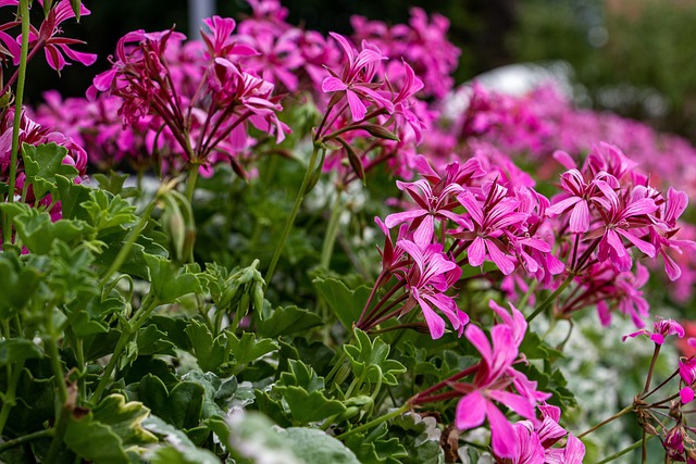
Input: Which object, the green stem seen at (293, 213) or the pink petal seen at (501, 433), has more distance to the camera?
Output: The green stem.
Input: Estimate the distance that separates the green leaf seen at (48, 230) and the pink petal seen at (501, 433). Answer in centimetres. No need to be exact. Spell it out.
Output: Nineteen centimetres.
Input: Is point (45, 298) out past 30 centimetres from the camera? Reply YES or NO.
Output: YES.
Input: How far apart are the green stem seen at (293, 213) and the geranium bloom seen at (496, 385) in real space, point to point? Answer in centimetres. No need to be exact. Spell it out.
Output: Fourteen centimetres.
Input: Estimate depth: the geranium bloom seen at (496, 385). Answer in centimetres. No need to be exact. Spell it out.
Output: Forty-four centimetres.
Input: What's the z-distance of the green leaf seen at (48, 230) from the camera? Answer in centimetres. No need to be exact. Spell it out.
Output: Forty-four centimetres.
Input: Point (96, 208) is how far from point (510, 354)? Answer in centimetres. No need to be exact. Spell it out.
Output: Eighteen centimetres.
